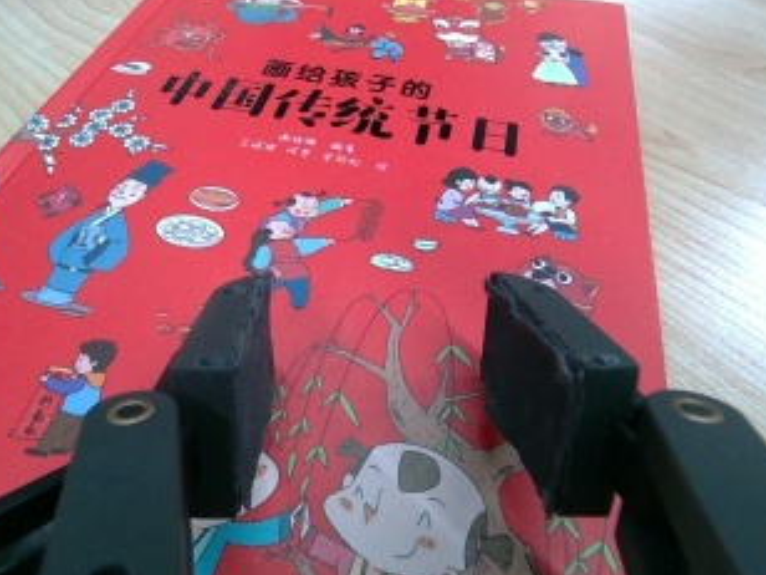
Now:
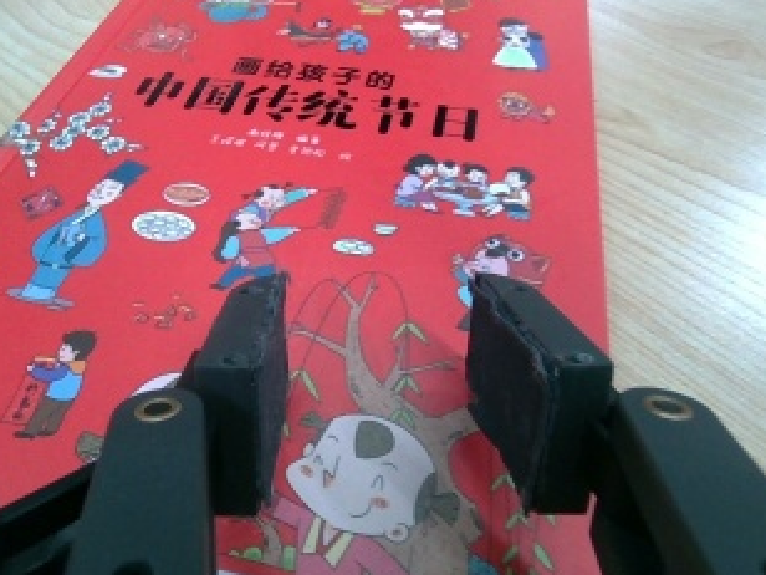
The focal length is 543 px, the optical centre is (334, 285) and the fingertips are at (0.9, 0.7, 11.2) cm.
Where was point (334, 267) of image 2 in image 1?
[372, 283]
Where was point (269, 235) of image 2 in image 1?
[303, 245]
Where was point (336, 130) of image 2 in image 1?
[372, 139]
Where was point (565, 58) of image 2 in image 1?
[606, 76]
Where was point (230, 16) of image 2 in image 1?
[259, 17]
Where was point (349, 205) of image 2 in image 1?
[387, 218]
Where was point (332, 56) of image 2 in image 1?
[365, 62]
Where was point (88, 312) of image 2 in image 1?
[108, 320]
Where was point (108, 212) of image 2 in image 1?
[130, 214]
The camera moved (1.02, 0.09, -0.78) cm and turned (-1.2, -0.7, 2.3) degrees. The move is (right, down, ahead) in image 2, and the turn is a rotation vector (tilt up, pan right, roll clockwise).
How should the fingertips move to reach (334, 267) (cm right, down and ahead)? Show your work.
Same point in image 1: (372, 283)
Lens distortion: small
Corrected for the turn = (372, 283) rotated by (1.2, 0.7, -2.3) degrees = (378, 270)
Disparity in x = 378 - 334 = 44 px
Pixels from centre = 378 - 334 = 44 px
Depth = (focal length * move right - pixels from centre * move ahead) / disparity = (543 * 1.02 - 44 * (-0.78)) / 44 = (553.86 - (-34.32)) / 44 = 588.18 / 44 = 13.4 cm
Right of the camera = (x - centre x) * depth / focal length = (334 - 334) * 13.4 / 543 = 0.0 cm
Down from the camera = (y - centre y) * depth / focal length = (267 - 285) * 13.4 / 543 = -0.4 cm
Offset = (right, down, depth) - fingertips = (0.0, -0.4, 13.4) - (0.9, 0.7, 11.2) = (-0.9, -1.1, 2.2) cm
Between the fingers? no
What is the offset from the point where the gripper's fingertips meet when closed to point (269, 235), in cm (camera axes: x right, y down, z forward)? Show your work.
Same point in image 1: (303, 245)
Lens distortion: small
Corrected for the turn = (303, 245) rotated by (1.2, 0.7, -2.3) degrees = (308, 235)
Disparity in x = 308 - 269 = 39 px
Pixels from centre = 308 - 334 = -26 px
Depth = (focal length * move right - pixels from centre * move ahead) / disparity = (543 * 1.02 - (-26) * (-0.78)) / 39 = (553.86 - 20.28) / 39 = 533.58 / 39 = 13.7 cm
Right of the camera = (x - centre x) * depth / focal length = (269 - 334) * 13.7 / 543 = -1.6 cm
Down from the camera = (y - centre y) * depth / focal length = (235 - 285) * 13.7 / 543 = -1.3 cm
Offset = (right, down, depth) - fingertips = (-1.6, -1.3, 13.7) - (0.9, 0.7, 11.2) = (-2.5, -2.0, 2.5) cm
Between the fingers? no
